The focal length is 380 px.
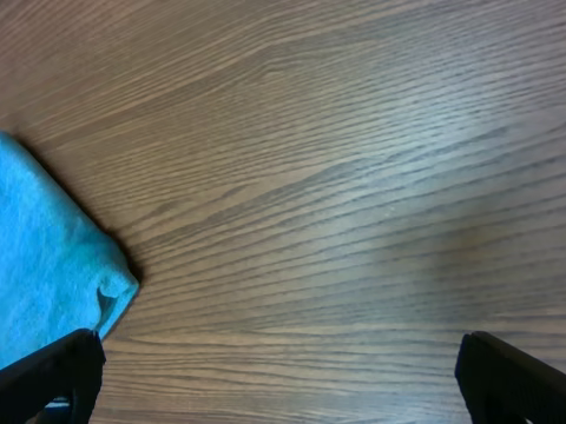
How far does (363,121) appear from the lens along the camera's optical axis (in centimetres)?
27.6

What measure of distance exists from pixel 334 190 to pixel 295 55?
107 mm

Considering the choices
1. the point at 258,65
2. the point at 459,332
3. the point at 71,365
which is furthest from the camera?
the point at 258,65

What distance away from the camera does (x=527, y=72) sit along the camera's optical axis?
0.237m

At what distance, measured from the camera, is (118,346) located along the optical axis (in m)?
0.376

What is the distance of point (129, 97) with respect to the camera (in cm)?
35.2

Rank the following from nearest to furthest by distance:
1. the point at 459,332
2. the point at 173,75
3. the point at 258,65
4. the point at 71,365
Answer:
1. the point at 71,365
2. the point at 459,332
3. the point at 258,65
4. the point at 173,75

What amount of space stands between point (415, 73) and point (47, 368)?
0.264m

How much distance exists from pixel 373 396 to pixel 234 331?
122 mm

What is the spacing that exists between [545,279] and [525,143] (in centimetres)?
8.7

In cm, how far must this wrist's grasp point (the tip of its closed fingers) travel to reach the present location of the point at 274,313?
22.2

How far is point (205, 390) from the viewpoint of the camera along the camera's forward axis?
0.341 meters

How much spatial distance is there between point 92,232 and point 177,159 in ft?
0.345

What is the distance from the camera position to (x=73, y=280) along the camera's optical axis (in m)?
0.334

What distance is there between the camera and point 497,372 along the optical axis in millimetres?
79

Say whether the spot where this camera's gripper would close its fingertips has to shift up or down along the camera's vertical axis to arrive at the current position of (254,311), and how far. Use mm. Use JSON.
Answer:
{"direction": "down", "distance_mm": 48}

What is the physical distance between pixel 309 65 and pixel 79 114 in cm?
23.9

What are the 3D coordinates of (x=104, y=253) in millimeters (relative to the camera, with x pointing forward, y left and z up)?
(337, 158, -37)

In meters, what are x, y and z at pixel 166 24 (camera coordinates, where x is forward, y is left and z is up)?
(0.332, 0.102, 0.165)

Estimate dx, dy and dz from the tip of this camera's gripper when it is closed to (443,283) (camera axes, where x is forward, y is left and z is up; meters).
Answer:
(0.168, -0.111, -0.014)

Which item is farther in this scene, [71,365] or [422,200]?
[422,200]

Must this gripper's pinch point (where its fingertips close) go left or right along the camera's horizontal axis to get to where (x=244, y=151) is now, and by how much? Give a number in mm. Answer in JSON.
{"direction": "left", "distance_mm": 30}

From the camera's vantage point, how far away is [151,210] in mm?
350

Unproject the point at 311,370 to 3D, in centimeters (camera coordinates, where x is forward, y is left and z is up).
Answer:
(30.2, -2.3, -12.5)

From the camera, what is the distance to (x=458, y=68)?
0.824ft

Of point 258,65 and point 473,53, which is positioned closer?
point 473,53

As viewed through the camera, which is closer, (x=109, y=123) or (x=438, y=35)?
(x=438, y=35)
